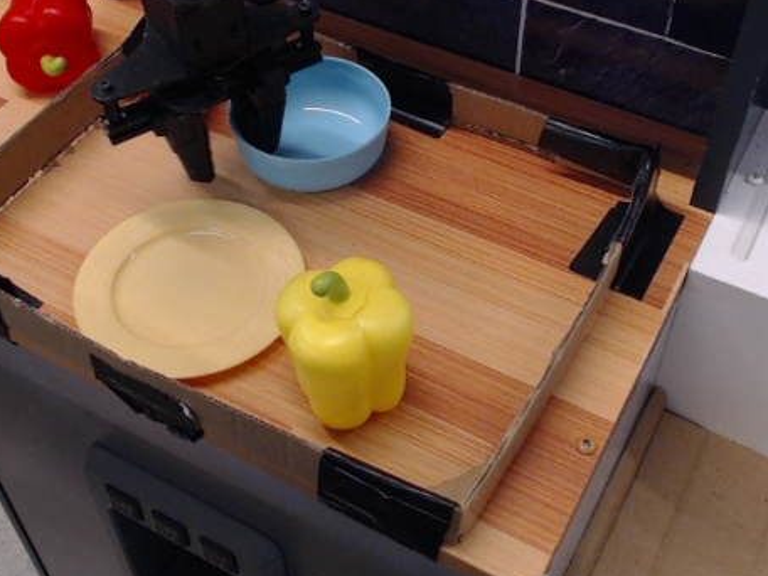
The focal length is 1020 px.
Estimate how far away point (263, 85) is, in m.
0.438
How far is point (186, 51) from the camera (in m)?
0.407
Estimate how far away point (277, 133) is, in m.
0.466
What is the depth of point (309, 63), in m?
0.458
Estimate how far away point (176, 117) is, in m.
0.424
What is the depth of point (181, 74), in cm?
41.6
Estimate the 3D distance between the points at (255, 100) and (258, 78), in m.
0.012
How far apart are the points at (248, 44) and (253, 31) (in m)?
0.011
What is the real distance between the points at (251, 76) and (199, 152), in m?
0.040
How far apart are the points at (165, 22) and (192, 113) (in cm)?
3.9
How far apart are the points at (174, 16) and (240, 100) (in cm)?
8.1
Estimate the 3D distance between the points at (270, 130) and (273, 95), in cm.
2.2
